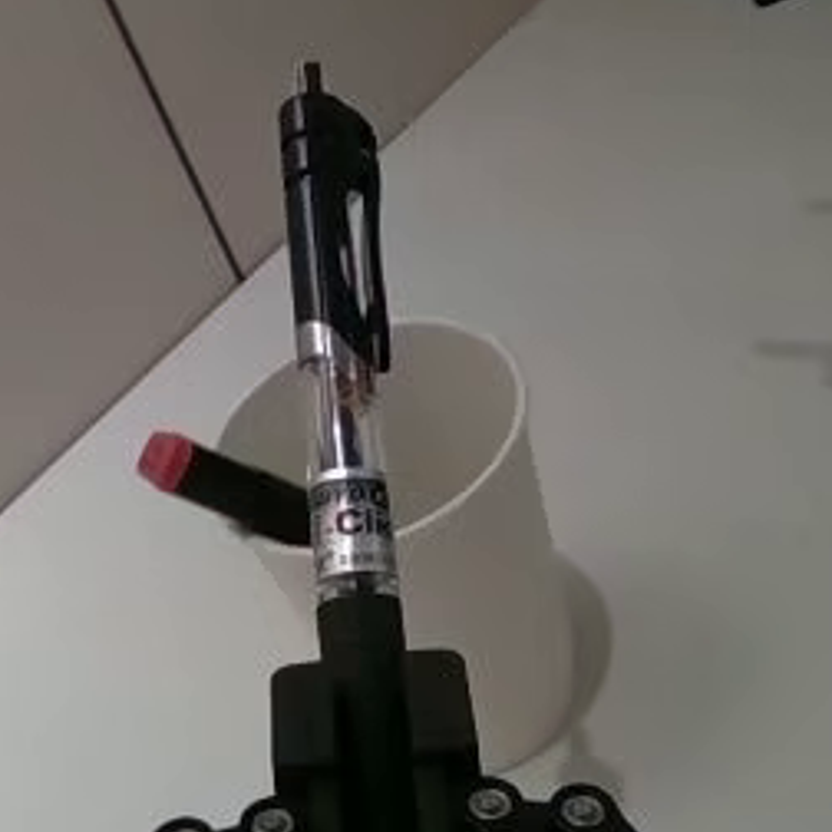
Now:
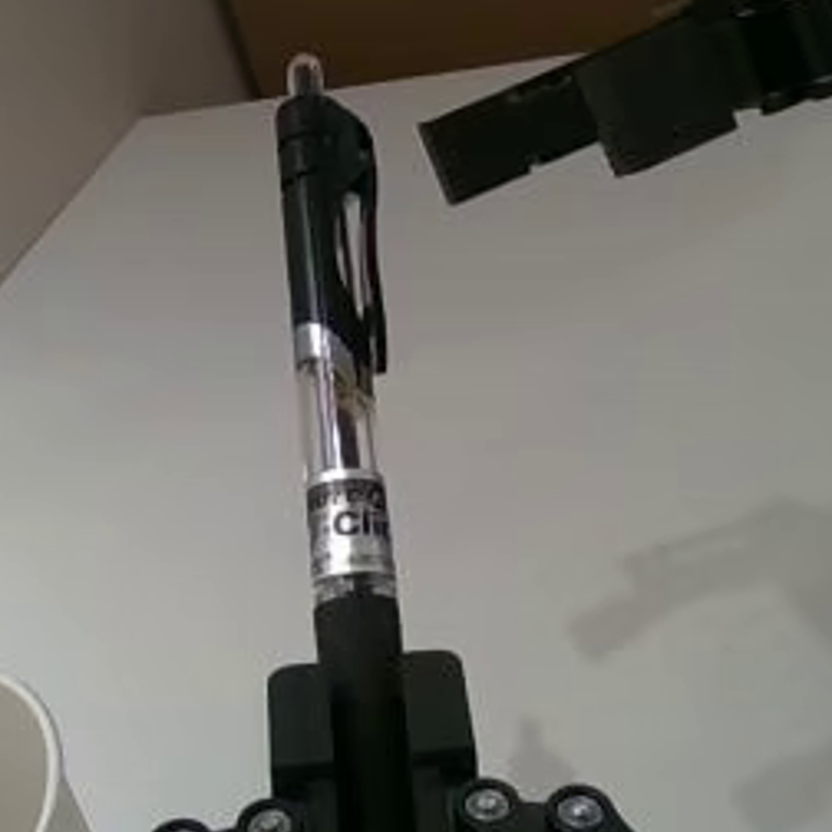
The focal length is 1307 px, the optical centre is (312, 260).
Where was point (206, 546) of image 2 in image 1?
[655, 290]
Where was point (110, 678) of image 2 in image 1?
[555, 383]
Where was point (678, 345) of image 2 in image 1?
out of view
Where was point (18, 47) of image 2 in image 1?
out of view
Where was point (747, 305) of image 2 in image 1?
out of view
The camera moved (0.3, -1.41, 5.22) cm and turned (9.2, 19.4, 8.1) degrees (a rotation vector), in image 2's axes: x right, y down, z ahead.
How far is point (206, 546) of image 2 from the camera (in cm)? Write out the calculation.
Match in image 1: (655, 290)
Lens distortion: small
With the camera's turn undone = (655, 290) rotated by (-9.2, -19.4, -8.1) degrees = (223, 483)
Parallax in y = 483 - 546 = -63 px
Pixels from centre = 483 - 260 = 223 px
Depth = (focal length * move down - pixels from centre * move ahead) / parallax = (1307 * (-1.41) - 223 * 5.22) / (-63) = (-1842.87 - 1164.06) / (-63) = -3006.93 / (-63) = 47.7 cm
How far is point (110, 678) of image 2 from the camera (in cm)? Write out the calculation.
Match in image 1: (555, 383)
Lens distortion: small
With the camera's turn undone = (555, 383) rotated by (-9.2, -19.4, -8.1) degrees = (140, 595)
Parallax in y = 595 - 678 = -83 px
Pixels from centre = 595 - 260 = 335 px
Depth = (focal length * move down - pixels from centre * move ahead) / parallax = (1307 * (-1.41) - 335 * 5.22) / (-83) = (-1842.87 - 1748.7) / (-83) = -3591.57 / (-83) = 43.3 cm
